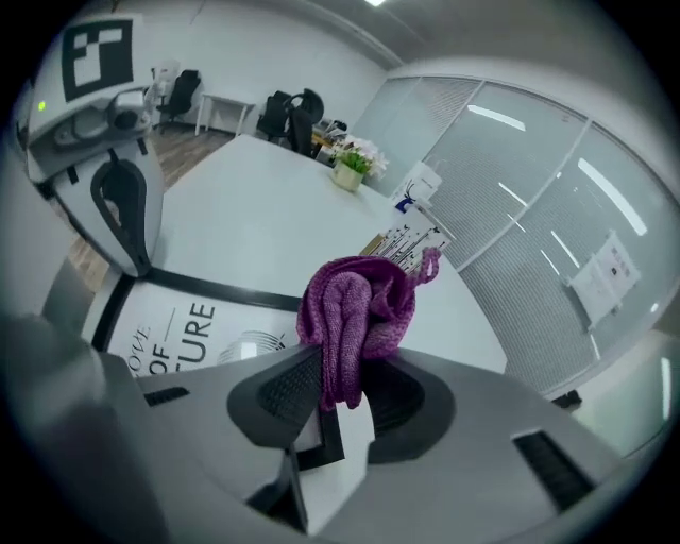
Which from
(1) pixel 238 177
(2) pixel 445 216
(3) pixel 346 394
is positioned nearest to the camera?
(3) pixel 346 394

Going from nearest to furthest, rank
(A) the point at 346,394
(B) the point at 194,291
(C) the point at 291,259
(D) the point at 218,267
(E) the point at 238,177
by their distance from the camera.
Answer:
(A) the point at 346,394 → (B) the point at 194,291 → (D) the point at 218,267 → (C) the point at 291,259 → (E) the point at 238,177

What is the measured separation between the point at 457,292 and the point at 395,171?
170.5cm

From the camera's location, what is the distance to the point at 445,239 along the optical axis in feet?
0.749

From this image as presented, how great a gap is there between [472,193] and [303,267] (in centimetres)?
143.7

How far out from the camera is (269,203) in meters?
0.266

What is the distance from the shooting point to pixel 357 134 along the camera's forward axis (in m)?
2.442

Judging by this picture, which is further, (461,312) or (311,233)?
(461,312)

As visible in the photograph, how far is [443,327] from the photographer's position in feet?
1.001

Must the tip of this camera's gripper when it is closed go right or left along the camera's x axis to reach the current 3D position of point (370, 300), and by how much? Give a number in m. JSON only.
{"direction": "right", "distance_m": 0.023}

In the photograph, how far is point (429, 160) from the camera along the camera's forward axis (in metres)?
1.307

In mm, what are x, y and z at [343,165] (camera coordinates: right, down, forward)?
(4, -367, 520)

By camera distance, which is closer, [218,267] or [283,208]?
[218,267]

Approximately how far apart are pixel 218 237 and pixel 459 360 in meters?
0.466

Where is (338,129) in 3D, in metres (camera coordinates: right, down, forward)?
(-0.050, -1.651, 1.568)

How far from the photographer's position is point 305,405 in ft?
0.249

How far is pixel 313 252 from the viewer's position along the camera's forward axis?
24.3 centimetres

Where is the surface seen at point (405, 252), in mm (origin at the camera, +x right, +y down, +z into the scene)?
(107, -25, 263)

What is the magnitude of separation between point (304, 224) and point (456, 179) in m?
1.479

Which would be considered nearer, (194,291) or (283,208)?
(194,291)

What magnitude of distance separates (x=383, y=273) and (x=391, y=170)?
2095mm

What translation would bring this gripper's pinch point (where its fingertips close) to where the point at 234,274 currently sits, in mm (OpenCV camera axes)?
(-108, -45, 45)

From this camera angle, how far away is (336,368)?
89mm

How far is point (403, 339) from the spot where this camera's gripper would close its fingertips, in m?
0.160

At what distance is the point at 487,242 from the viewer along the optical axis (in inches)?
35.34

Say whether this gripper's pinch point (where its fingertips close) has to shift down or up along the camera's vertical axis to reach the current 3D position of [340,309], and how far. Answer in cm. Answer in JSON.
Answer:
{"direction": "up", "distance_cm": 2.8}

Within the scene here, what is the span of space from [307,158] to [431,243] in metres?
0.645
